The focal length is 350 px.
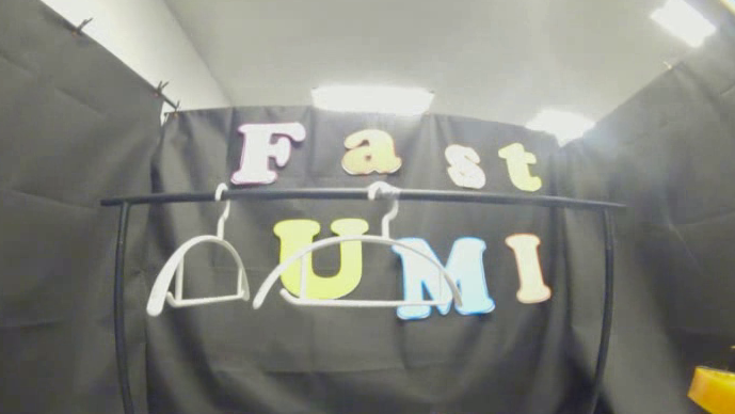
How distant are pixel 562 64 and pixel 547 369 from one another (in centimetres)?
292.9

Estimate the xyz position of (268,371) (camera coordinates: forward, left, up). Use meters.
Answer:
(0.939, 0.311, -0.596)

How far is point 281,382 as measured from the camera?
3.038ft

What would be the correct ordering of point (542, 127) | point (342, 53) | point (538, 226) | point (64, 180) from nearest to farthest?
point (64, 180) < point (538, 226) < point (542, 127) < point (342, 53)

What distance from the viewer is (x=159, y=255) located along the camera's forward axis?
43.72 inches

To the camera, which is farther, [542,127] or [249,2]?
[249,2]

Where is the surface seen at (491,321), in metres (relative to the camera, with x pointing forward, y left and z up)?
(1.019, -0.422, -0.412)

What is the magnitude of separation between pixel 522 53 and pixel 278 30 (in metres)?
2.08

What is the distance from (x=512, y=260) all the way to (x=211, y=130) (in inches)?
53.37

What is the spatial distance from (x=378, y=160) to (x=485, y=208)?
491 mm

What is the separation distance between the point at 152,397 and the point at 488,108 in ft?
12.68

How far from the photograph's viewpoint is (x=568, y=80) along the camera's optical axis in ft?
8.95

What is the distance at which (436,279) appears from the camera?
114.7cm

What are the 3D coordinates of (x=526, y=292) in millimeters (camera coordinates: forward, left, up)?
(1038, -549, -308)

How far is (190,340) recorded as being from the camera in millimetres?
966

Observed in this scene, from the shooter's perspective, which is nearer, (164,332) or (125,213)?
(125,213)

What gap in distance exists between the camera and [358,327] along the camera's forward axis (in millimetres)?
1018

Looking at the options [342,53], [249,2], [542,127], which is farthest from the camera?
[342,53]

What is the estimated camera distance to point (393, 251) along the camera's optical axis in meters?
1.21

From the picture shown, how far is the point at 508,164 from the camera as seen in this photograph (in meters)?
1.31

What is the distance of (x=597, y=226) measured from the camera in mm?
1145

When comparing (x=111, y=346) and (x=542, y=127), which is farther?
(x=542, y=127)

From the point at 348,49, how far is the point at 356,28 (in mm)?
298
